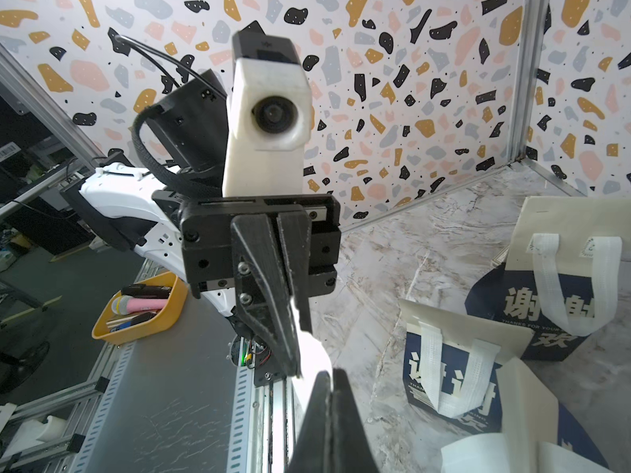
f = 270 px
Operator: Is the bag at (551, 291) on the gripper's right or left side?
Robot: I'm going with right.
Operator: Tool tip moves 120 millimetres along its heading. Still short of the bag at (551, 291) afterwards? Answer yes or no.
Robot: Yes.
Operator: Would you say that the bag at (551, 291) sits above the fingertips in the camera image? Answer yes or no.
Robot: Yes.
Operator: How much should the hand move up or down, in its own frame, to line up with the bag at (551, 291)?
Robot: It's 126 millimetres down in the gripper's frame.
